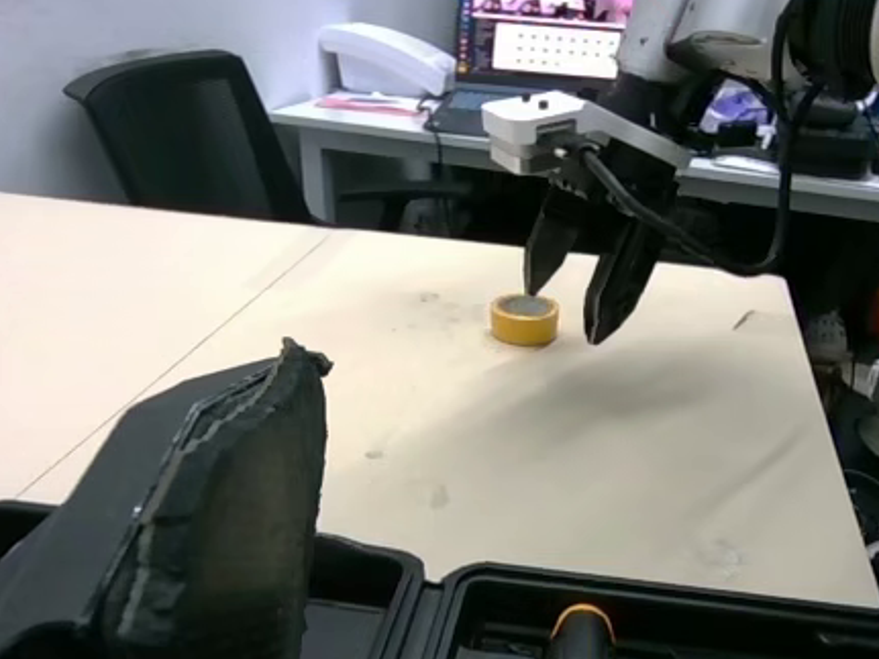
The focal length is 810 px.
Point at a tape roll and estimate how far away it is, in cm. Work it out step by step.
Pixel: (525, 319)
Edges: (490, 320), (557, 320)
Apparent size = 557 - 490 = 67 px
Physical size ≈ 4.5 cm
Depth = focal length · physical size / apparent size = 810 · 4.5 / 67 = 54.4 cm
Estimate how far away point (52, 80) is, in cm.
94.0
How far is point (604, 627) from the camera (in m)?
0.281
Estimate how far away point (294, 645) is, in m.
0.083
